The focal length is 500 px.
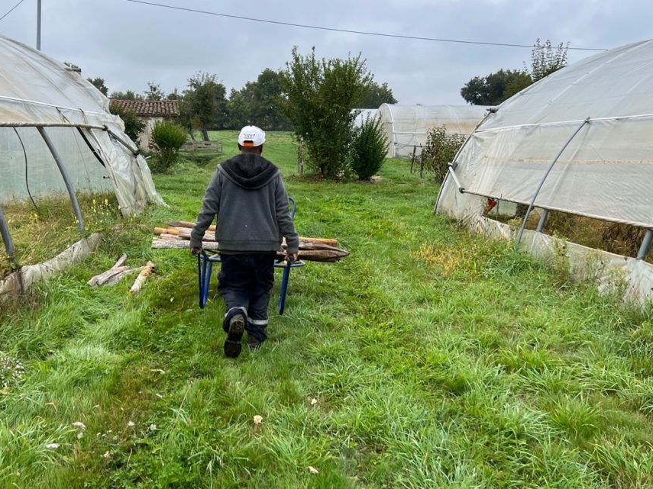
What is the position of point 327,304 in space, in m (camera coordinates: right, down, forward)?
(0.01, 0.65, 5.44)

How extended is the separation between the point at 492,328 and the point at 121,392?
321 centimetres

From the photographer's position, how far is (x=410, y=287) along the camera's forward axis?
19.4 feet

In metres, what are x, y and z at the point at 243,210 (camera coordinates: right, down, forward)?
(-0.68, -0.28, 4.09)

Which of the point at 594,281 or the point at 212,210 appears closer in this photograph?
the point at 212,210

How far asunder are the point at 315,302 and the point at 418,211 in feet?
22.0

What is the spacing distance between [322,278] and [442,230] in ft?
12.5

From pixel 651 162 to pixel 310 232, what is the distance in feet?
17.1

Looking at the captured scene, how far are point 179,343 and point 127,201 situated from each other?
20.6 feet

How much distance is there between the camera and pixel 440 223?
9943 mm

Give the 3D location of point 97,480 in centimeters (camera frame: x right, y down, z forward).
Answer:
(-115, 119, 248)

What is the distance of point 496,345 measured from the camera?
14.3ft

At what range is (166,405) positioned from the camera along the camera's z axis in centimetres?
318

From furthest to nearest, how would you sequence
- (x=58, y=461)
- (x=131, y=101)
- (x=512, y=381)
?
(x=131, y=101) → (x=512, y=381) → (x=58, y=461)

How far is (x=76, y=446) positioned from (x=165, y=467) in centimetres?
56

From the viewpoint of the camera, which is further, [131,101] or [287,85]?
[131,101]

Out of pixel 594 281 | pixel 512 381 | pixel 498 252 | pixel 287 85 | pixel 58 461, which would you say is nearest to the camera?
pixel 58 461

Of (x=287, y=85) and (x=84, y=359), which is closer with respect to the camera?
(x=84, y=359)

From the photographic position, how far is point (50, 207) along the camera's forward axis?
7.57 m

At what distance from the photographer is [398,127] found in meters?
30.2

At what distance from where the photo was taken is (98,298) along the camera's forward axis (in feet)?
16.8

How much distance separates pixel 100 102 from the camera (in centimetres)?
1128

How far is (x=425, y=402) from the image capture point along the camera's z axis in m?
3.36
